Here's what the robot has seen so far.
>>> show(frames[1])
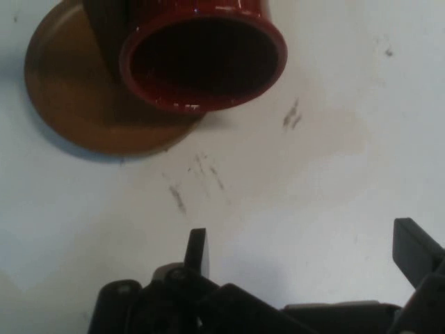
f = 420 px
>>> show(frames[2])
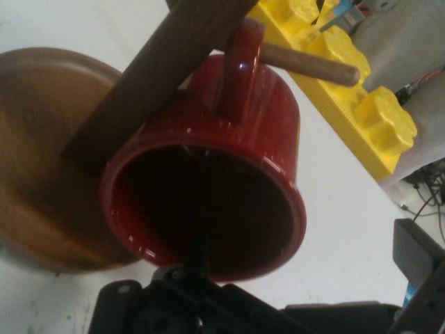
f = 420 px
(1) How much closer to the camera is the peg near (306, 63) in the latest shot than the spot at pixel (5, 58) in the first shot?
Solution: 147 millimeters.
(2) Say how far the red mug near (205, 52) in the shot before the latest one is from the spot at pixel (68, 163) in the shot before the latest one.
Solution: 132 millimeters.
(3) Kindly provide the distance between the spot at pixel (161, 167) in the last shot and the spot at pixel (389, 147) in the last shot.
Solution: 626 millimeters.
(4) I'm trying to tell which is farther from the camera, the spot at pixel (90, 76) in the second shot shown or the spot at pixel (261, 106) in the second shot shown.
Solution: The spot at pixel (90, 76) in the second shot shown.
